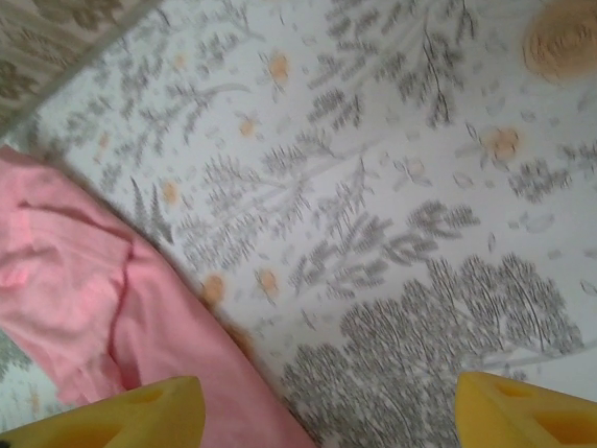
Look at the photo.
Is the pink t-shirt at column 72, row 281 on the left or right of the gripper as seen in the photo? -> Left
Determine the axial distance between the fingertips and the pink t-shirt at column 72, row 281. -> About 20.4 cm
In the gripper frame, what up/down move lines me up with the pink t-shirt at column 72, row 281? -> Down by 9.3 cm
